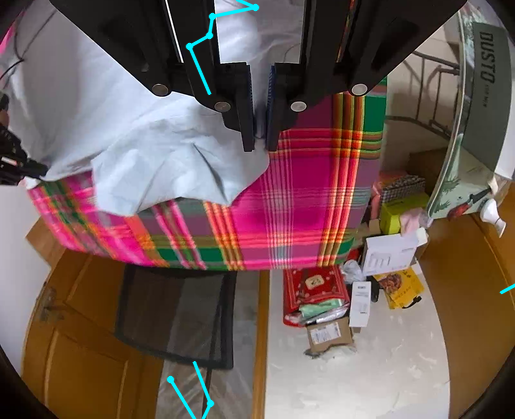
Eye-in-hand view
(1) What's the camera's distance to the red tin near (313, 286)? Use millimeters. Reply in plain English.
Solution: The red tin near (313, 286) sits 755 mm from the camera.
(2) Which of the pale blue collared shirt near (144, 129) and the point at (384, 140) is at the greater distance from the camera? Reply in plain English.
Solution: Comparing the point at (384, 140) and the pale blue collared shirt near (144, 129), the more distant object is the point at (384, 140).
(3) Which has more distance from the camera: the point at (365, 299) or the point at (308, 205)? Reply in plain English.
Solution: Ranking the point at (308, 205) and the point at (365, 299) by depth, the farther comes out as the point at (365, 299).
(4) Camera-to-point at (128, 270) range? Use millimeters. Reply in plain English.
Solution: From the lens, the point at (128, 270) is about 564 mm away.
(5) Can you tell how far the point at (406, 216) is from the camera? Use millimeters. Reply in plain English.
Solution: The photo places the point at (406, 216) at a depth of 669 mm.
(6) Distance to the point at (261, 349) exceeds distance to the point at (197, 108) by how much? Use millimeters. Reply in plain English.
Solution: Measured from the camera, the point at (261, 349) sits behind the point at (197, 108) by 647 mm.
